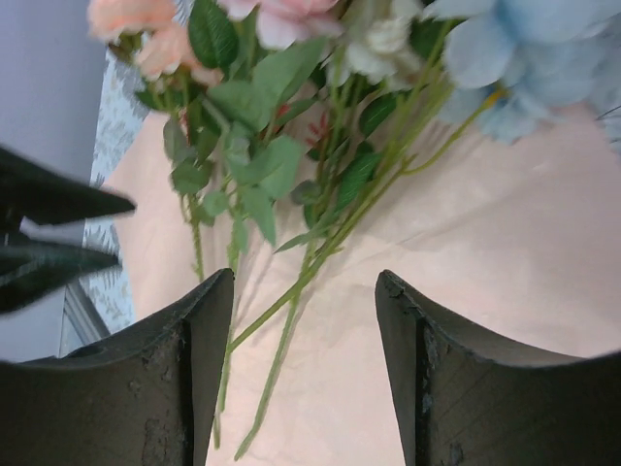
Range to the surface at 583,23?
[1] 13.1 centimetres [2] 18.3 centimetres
[1]
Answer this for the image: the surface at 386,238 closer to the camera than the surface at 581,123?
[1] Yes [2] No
[2]
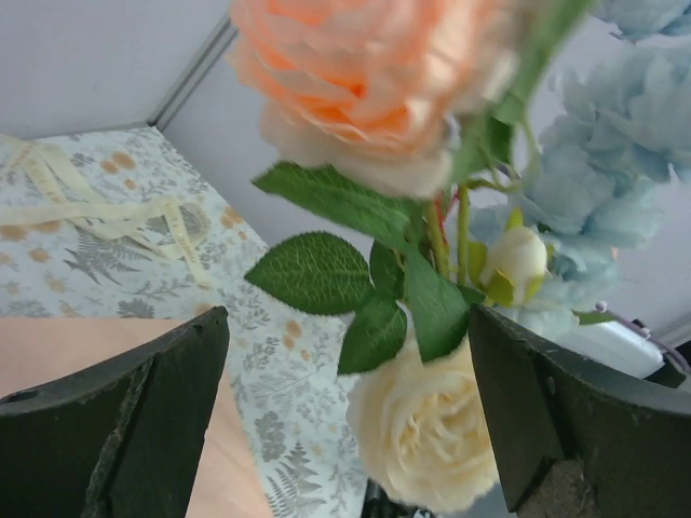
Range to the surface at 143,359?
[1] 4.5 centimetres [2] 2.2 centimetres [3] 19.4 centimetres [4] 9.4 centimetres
[4]
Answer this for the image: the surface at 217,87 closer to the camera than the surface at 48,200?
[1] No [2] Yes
[1]
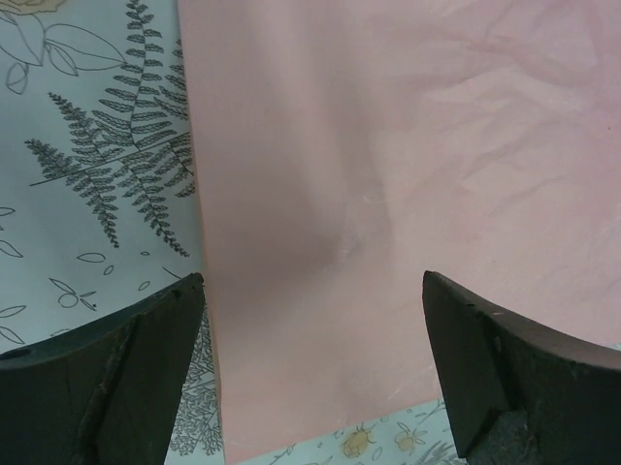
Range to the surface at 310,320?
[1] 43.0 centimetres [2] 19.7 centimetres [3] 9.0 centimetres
[2]
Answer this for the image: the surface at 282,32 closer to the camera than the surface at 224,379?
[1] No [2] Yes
[2]
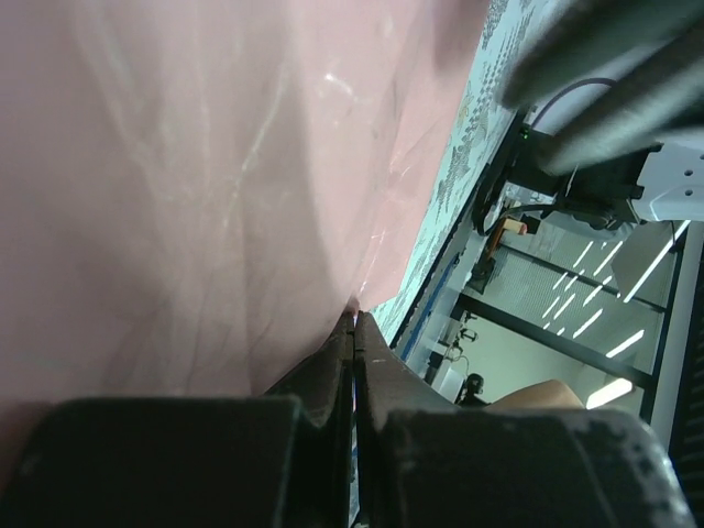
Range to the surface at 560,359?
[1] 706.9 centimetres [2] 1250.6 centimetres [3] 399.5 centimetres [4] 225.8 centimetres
[3]
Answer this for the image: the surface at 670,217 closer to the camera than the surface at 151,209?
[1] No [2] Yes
[1]
